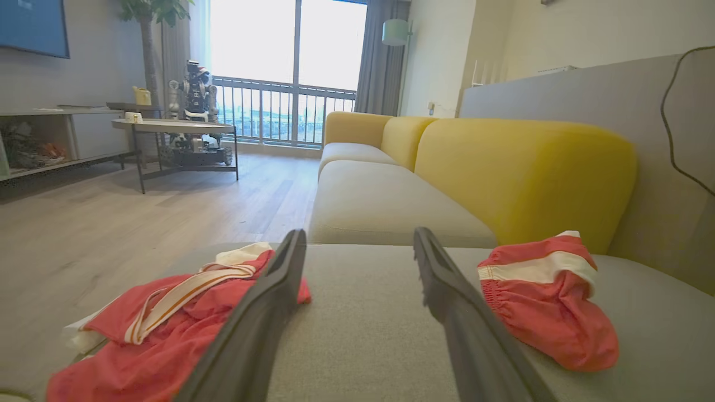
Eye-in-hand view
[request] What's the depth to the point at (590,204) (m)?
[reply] 0.745
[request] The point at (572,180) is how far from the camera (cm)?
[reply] 72.2
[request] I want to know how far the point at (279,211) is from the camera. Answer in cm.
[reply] 177.7
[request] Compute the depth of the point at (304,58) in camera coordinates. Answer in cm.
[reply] 374.3
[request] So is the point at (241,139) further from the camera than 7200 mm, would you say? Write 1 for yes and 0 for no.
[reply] 0
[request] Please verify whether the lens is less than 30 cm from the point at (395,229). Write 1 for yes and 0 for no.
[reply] 0
